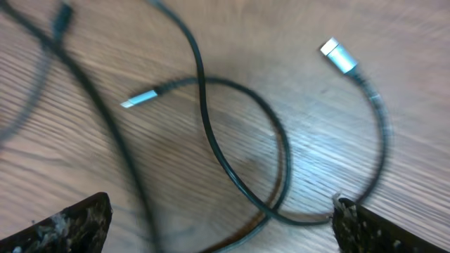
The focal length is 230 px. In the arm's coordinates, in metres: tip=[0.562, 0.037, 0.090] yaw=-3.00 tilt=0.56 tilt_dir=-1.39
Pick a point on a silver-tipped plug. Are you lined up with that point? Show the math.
Silver-tipped plug: pixel (333, 50)
Spot straight below the gripper: (227, 180)
Error right in the picture ≈ 0.088 m
Error up in the picture ≈ 0.109 m
Picture right, in the arm's axes = (cos(yaw), sin(yaw)) = (cos(-3.00), sin(-3.00)) = (-0.990, -0.141)
Picture up, in the arm's axes = (-sin(yaw), cos(yaw)) = (0.141, -0.990)
Move = error right * picture right + error up * picture up = 0.088 * (-0.990, -0.141) + 0.109 * (0.141, -0.990) = (-0.072, -0.120) m
Target = tip + move = (0.562, 0.037) + (-0.072, -0.120) = (0.490, -0.083) m
Length of the move = sqrt((-0.072)^2 + (-0.120)^2) = 0.140 m
Lined up (within 0.02 m)? 0.140 >= 0.02, so no
